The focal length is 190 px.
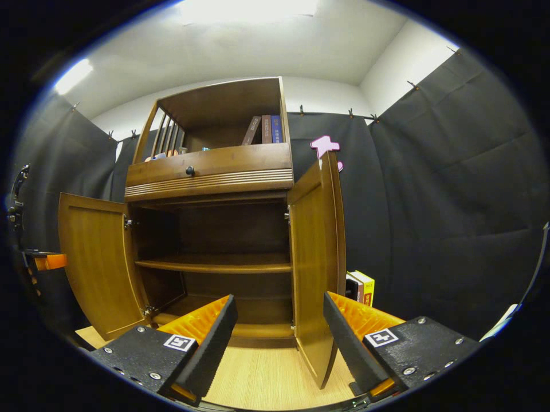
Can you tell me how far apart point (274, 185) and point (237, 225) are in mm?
458

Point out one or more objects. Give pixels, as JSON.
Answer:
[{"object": "light wood floor", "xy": [263, 372]}]

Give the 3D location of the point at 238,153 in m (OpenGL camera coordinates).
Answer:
(-0.108, 0.174, -0.507)

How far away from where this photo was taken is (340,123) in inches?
47.12

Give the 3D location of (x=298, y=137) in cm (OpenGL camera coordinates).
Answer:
(16.1, 53.6, -116.2)

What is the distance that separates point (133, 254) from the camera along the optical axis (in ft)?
1.593

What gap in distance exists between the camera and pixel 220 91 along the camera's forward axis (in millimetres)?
683

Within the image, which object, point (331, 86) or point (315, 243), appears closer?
point (315, 243)

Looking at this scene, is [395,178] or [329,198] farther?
[395,178]

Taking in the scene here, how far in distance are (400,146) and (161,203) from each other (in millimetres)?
1339

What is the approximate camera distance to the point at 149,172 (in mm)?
496

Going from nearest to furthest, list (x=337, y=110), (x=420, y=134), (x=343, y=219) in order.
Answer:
(x=343, y=219)
(x=420, y=134)
(x=337, y=110)

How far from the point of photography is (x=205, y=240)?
0.861m

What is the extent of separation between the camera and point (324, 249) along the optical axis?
24.1 cm

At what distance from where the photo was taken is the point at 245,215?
0.871 m

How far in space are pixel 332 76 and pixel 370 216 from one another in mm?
2431

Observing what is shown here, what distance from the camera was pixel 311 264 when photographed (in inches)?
12.05

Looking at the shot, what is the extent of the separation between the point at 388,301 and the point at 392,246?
0.458 m
